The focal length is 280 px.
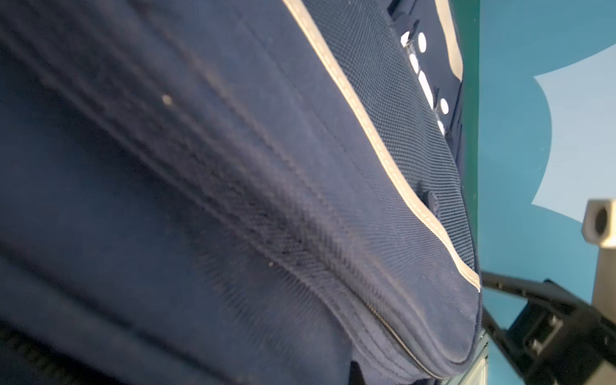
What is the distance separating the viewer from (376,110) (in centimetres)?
12.8

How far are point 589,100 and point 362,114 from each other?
0.518 m

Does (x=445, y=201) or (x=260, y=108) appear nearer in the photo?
(x=260, y=108)

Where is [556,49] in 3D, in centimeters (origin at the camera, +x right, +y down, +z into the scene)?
(39.7, -21.4, 41.1)

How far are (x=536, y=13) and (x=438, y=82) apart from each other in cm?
32.2

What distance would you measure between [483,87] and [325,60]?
530 mm

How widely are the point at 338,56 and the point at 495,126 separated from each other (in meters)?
0.499

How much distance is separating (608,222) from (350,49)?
0.213 meters

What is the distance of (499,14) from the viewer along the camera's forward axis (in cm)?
45.7

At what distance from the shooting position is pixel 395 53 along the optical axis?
0.146 m

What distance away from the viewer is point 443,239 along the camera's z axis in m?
0.139

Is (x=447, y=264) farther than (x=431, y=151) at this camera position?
No

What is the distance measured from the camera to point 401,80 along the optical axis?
0.482ft

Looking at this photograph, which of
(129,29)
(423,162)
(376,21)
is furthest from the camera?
(423,162)

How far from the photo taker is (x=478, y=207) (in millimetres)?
513

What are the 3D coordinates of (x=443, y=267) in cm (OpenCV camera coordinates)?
(7.2, 3.7, 14.0)

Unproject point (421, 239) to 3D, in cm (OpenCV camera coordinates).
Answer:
(5.4, 2.1, 12.6)

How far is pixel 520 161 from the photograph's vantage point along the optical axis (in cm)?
45.8

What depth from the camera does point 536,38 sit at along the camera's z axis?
0.428 meters

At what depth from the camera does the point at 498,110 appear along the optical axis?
47.3cm

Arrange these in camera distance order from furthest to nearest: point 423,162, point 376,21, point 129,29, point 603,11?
point 603,11 > point 423,162 > point 376,21 > point 129,29

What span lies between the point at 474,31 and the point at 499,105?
12.6 centimetres
